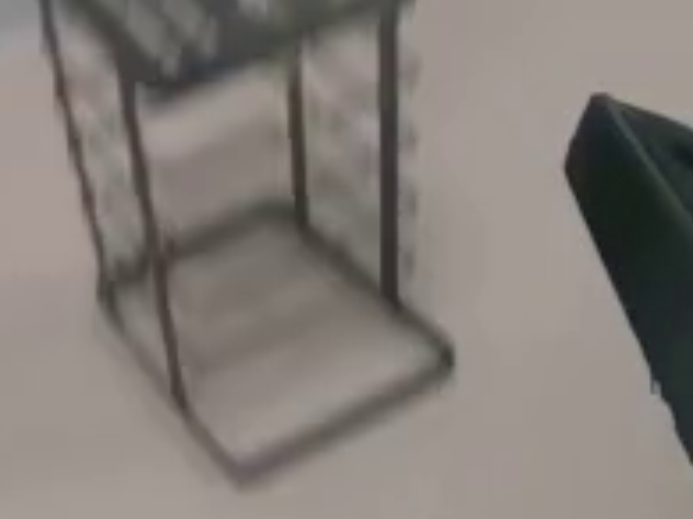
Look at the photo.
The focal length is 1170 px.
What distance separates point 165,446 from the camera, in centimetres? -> It's roughly 51.2 cm from the lens.
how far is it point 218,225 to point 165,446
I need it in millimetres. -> Around 156 mm.
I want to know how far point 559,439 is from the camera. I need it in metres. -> That's 0.517 m.
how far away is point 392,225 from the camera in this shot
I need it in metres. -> Around 0.566 m.
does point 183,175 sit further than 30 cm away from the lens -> Yes.
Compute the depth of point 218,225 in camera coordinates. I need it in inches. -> 24.8 in, roughly.
